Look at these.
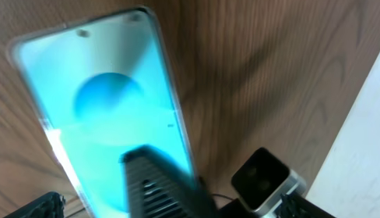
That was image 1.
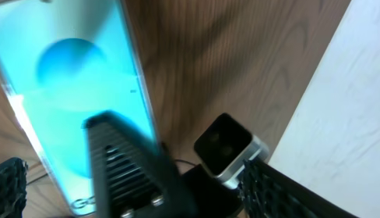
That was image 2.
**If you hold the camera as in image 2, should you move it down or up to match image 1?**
Up

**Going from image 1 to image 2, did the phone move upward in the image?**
Yes

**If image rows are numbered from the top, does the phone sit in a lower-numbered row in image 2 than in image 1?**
Yes

